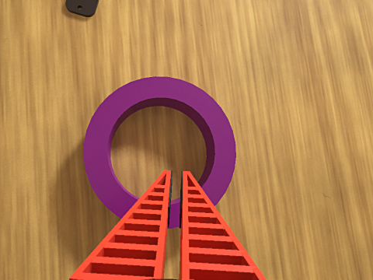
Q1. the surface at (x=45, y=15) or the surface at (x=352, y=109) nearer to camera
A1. the surface at (x=45, y=15)

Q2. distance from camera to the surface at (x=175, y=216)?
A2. 185 mm

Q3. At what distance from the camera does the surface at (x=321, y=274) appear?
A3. 224 mm

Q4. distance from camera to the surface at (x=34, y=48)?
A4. 206 mm

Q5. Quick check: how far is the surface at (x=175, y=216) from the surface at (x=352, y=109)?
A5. 187 mm

